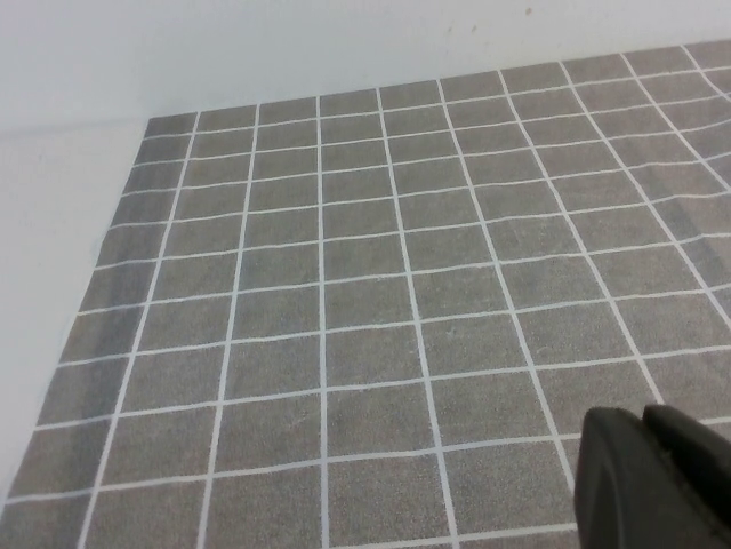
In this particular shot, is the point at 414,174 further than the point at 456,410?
Yes

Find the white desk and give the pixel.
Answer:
(58, 230)

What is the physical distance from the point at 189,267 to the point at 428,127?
0.224 metres

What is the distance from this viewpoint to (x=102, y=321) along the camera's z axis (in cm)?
39.7

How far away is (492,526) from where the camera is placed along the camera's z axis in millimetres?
274

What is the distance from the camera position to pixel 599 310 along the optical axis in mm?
362

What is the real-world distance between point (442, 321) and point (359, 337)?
45mm

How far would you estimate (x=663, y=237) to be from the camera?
0.403 m

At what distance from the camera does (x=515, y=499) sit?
28.2cm

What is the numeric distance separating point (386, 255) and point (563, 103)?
0.229m

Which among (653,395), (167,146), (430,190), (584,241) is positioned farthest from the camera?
(167,146)

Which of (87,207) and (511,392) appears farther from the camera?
(87,207)

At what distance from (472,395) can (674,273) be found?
0.141 metres

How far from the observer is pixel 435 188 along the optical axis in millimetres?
470

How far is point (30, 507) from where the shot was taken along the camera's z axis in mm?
304

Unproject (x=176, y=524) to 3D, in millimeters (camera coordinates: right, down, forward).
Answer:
(-77, 100, 289)

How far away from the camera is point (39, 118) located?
60.3 cm

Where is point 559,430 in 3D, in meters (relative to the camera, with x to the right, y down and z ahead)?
(0.087, 0.064, 0.306)
